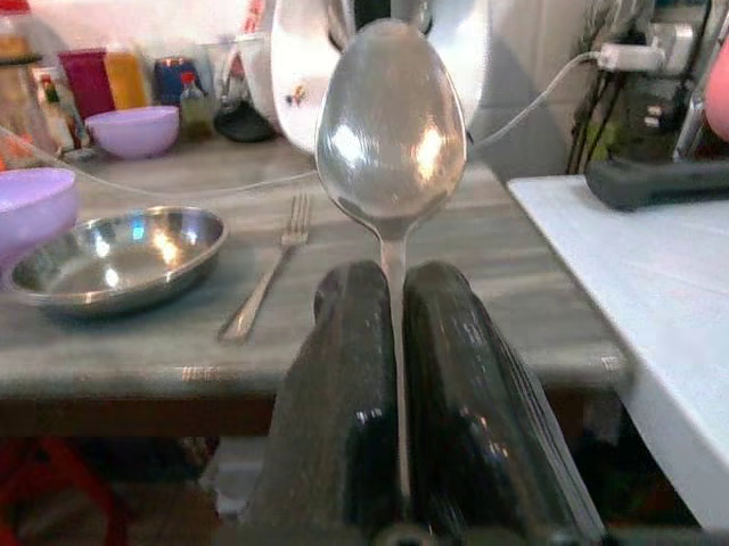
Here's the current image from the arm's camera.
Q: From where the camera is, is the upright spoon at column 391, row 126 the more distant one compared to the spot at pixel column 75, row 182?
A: no
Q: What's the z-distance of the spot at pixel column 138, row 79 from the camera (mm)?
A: 783 mm
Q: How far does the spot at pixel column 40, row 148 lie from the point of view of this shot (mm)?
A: 637 mm
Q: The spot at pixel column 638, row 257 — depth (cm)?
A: 34.7 cm
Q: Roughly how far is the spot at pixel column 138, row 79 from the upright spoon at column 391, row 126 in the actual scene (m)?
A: 0.820 m
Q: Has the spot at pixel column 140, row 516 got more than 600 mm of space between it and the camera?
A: yes
